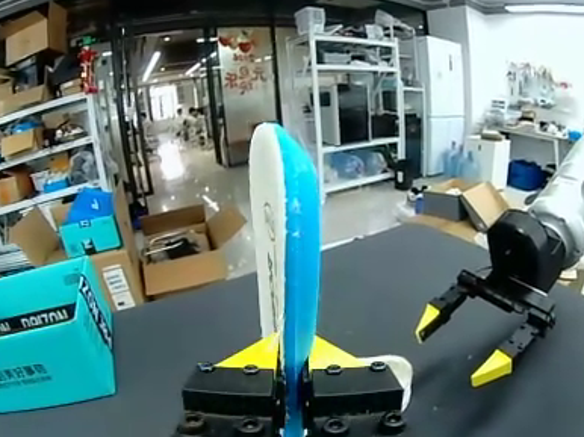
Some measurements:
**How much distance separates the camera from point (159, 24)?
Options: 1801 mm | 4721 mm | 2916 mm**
2916 mm

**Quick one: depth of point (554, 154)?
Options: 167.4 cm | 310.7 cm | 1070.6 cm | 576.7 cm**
310.7 cm

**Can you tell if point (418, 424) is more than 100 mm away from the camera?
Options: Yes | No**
Yes

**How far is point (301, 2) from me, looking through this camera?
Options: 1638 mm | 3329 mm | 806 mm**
3329 mm

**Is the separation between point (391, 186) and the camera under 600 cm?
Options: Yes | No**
Yes

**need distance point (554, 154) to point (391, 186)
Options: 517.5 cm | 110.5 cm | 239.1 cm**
239.1 cm

